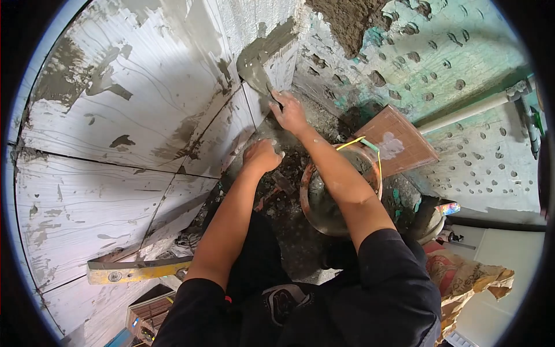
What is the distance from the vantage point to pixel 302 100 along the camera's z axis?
74.9 centimetres

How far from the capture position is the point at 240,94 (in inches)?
15.79

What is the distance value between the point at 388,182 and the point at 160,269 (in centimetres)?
93.4

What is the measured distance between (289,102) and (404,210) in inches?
30.48

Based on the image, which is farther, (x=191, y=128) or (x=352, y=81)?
(x=352, y=81)

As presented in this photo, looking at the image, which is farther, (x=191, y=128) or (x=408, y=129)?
(x=408, y=129)

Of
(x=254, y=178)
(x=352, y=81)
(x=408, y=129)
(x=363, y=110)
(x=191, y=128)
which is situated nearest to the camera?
(x=191, y=128)

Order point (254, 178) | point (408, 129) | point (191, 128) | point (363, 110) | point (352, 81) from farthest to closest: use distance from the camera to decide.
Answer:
point (363, 110), point (352, 81), point (408, 129), point (254, 178), point (191, 128)

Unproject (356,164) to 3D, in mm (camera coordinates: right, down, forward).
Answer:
(276, -40, 595)

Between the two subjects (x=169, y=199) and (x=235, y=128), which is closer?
(x=169, y=199)

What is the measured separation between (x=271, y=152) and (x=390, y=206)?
2.253 ft

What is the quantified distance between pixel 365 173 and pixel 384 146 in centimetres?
12.3

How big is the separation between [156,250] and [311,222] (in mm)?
591

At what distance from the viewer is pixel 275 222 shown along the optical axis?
2.341ft

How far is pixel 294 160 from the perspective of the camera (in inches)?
28.07

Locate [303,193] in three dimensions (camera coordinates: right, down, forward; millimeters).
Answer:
(75, 53, 528)

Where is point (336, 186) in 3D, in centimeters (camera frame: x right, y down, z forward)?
(12.2, 2.2, 36.2)

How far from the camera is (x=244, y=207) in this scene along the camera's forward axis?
343mm

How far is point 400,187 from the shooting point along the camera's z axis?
74.0cm

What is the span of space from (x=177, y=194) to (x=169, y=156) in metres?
0.163

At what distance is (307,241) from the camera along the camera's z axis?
28.30 inches

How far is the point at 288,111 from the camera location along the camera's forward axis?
16.16 inches

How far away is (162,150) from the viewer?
10.37 inches
